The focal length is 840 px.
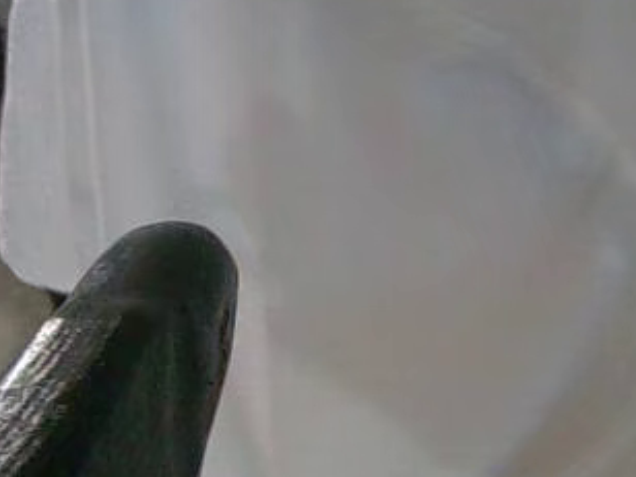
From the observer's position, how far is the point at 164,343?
0.075 meters

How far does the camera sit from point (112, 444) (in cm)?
6.8

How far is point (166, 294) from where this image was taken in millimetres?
79

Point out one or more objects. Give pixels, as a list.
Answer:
- white cloth (490,292)

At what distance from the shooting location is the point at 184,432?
84 mm

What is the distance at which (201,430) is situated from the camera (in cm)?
9.2

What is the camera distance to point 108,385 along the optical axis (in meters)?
0.068

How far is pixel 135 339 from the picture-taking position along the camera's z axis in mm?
72
